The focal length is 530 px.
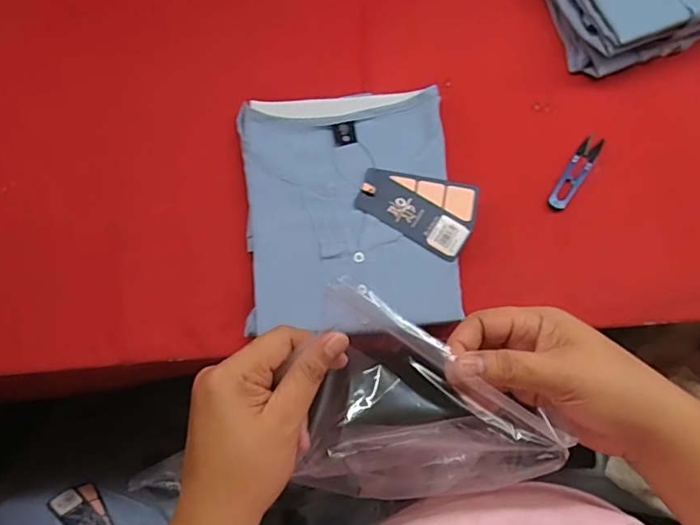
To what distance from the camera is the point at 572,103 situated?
1.959ft

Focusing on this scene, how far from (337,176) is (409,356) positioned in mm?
279

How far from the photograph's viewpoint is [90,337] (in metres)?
0.561

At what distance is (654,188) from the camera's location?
583 millimetres

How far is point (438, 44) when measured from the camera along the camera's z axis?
24.41 inches

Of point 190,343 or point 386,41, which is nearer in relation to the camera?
point 190,343

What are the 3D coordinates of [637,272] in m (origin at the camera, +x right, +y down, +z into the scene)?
(0.309, 0.011, 0.561)

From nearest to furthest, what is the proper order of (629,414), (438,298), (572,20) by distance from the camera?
(629,414), (438,298), (572,20)

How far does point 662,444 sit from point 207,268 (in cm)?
44.0

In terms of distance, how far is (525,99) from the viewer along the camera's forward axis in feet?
1.991

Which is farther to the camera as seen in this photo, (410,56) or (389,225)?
(410,56)

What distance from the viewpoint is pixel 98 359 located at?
1.799 feet

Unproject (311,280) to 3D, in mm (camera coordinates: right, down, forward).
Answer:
(-39, 18, 531)

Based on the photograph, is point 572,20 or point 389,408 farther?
point 572,20

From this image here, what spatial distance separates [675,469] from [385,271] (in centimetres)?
29.4

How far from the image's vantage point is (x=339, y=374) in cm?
34.9

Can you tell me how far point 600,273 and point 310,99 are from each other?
0.368 meters

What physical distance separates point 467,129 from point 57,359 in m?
0.512

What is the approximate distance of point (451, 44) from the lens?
61.8cm

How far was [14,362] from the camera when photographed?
0.541 metres

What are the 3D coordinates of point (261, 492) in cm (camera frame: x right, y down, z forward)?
(-5.2, 13.4, 30.7)

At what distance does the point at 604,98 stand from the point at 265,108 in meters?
0.384

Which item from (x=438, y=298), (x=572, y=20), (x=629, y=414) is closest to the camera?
(x=629, y=414)
